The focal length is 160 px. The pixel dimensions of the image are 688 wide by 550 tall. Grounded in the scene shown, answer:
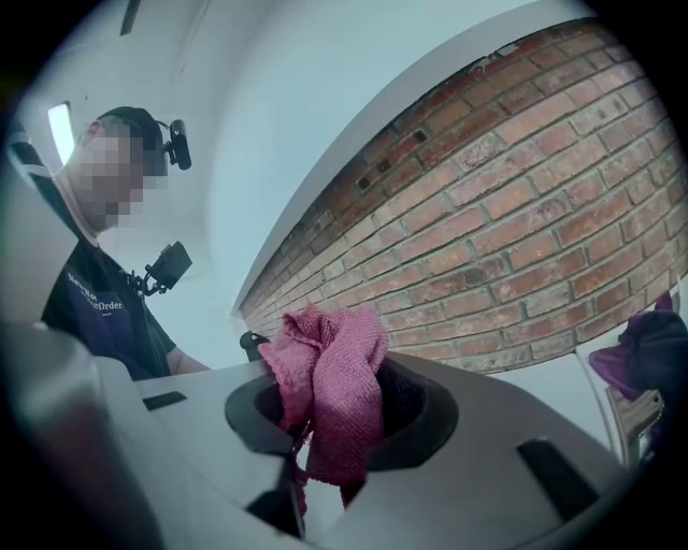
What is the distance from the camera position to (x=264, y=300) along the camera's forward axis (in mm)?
1216

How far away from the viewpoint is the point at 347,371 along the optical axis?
70mm

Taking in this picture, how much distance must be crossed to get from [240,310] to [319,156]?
2.382m

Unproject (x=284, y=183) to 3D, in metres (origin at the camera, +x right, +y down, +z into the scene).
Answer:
(-0.185, -0.285, 0.461)

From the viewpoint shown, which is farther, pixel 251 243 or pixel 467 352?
pixel 251 243

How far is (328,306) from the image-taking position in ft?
2.258

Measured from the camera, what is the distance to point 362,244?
0.501m

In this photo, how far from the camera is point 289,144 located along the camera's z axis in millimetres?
408

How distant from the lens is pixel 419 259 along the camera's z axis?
1.294 ft

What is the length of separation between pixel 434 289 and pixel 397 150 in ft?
1.233

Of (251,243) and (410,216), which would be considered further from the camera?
(251,243)

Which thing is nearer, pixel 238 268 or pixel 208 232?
pixel 238 268

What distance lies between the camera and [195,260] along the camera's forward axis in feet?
6.385

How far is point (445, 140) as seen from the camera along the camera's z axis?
0.275 m

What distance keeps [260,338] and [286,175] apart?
1499mm

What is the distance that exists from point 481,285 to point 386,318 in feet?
0.954

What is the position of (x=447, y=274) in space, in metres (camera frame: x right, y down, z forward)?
(0.255, 0.004, 0.356)

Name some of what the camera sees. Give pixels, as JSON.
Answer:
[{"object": "brick wall", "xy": [515, 236]}]
